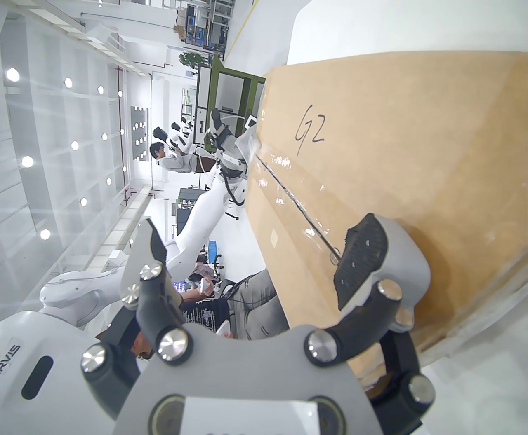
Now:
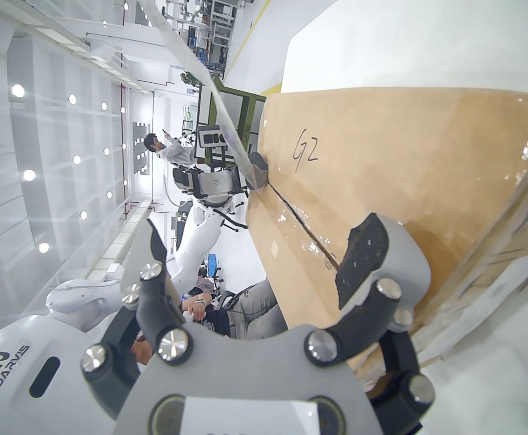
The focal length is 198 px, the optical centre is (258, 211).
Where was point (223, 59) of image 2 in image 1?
[223, 39]
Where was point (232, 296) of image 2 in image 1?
[232, 285]
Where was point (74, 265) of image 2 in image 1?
[76, 251]
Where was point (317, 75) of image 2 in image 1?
[326, 52]
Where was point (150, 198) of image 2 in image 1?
[150, 185]
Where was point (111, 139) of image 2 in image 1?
[108, 123]
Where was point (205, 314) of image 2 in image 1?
[205, 303]
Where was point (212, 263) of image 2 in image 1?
[212, 250]
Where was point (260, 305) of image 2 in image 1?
[261, 295]
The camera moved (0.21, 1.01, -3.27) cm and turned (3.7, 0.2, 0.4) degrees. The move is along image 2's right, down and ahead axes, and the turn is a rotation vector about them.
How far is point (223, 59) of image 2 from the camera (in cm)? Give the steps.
Match in image 1: (223, 39)
Lens distortion: too large to triangulate
Depth by eye ≈ 508.2 cm
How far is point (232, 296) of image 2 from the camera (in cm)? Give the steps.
Match in image 1: (232, 285)
Lens distortion: small
Corrected for the turn = (232, 285) rotated by (-3.7, -0.2, -0.4) degrees = (231, 300)
Parallax in y = 300 - 296 = 4 px, too small to triangulate
Depth by eye ≈ 128.1 cm
